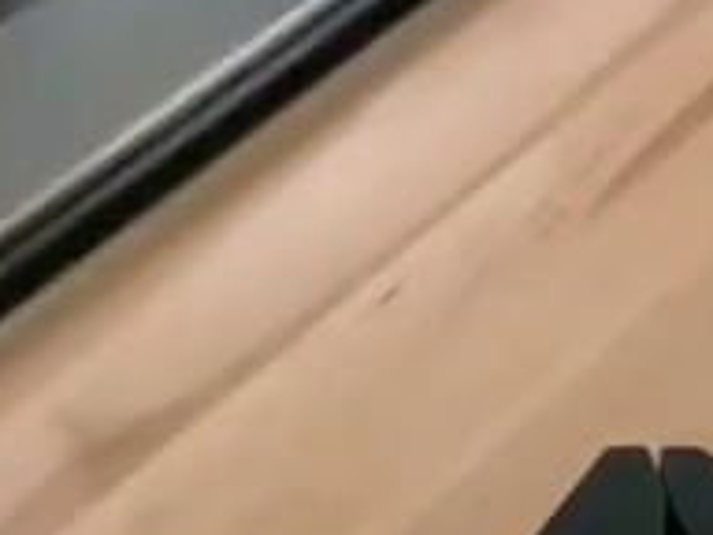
What's the distance to the spot at pixel x=347, y=391 from the camera position? In millimeters, please.
Answer:
442 mm
How far is the spot at pixel x=410, y=488 from me, looking through this camera? In millimeters, please.
Answer:
414 mm
Do you think the spot at pixel x=131, y=94 or the spot at pixel x=380, y=406 is closer to the camera?
Answer:
The spot at pixel x=380, y=406
Who's closer to the camera, the spot at pixel x=157, y=206 or the spot at pixel x=514, y=395?
Answer:
The spot at pixel x=514, y=395
900 mm: is the spot at pixel x=703, y=243 farther than that from the camera? Write 1 for yes and 0 for no.
Answer:
0
So how far is the spot at pixel x=157, y=206 from the spot at pixel x=131, y=94? In millimeters, please.
Answer:
1331 mm
